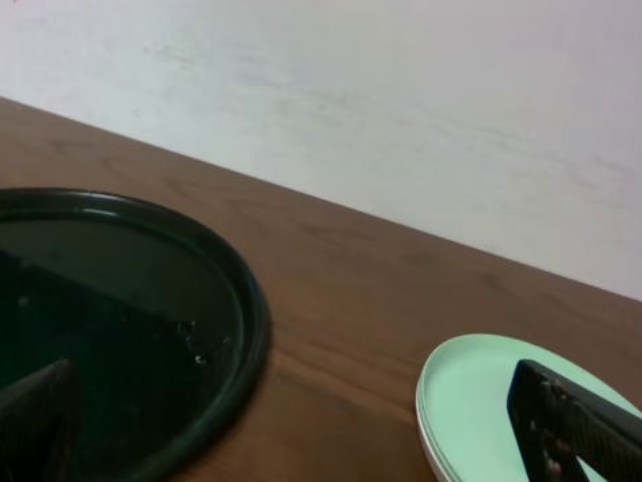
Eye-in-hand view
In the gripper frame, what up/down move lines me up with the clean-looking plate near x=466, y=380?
down by 6.9 in
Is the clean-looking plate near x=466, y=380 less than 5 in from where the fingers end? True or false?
false
